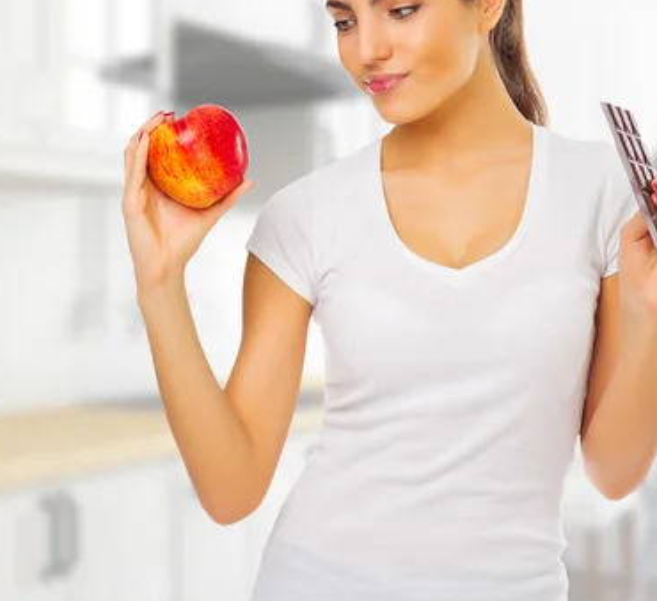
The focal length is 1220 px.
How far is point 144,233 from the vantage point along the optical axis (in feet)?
2.80

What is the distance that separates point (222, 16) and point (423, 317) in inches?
112

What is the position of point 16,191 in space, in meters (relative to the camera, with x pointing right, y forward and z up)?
(-0.75, 2.95, 0.26)

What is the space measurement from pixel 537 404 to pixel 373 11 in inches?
11.7

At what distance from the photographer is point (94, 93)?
8.88 feet

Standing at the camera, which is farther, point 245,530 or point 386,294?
point 245,530

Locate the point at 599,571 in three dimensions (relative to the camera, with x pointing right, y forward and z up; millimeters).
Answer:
(1044, 4699, -1044)

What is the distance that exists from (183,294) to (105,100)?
1959 mm

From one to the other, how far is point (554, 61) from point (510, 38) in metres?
4.23

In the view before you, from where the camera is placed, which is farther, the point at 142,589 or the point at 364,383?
the point at 142,589

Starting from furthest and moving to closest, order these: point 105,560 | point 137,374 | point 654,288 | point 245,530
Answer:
point 137,374
point 245,530
point 105,560
point 654,288

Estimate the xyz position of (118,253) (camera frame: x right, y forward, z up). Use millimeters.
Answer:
(-561, 3249, 125)

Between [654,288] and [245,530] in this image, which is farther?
[245,530]

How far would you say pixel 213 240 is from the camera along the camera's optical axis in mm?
3652

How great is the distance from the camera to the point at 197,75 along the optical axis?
306 centimetres

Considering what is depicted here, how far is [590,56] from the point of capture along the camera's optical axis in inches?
198

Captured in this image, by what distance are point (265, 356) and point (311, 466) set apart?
94mm

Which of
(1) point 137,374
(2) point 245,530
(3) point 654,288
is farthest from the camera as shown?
(1) point 137,374

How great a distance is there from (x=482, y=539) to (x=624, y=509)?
11.4ft

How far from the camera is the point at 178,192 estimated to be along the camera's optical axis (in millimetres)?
861

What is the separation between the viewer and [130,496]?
7.58ft

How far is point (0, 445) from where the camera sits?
2.27 metres

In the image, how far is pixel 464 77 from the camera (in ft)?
2.91
